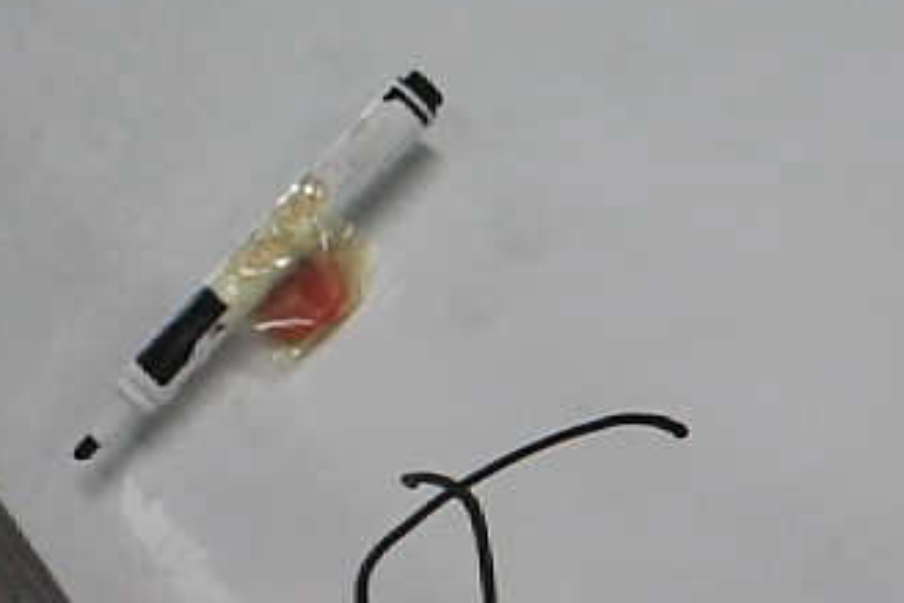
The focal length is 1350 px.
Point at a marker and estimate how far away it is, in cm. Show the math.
Pixel: (403, 108)
Edge pixels: (76, 456), (428, 84)
Apparent size = √((428 - 76)² + (456 - 84)²) = 512 px
True size ≈ 14.5 cm
Distance = focal length × true size / apparent size = 1350 × 14.5 / 512 = 38.2 cm
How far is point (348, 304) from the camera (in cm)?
37.2
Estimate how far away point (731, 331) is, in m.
0.328
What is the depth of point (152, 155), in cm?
42.2
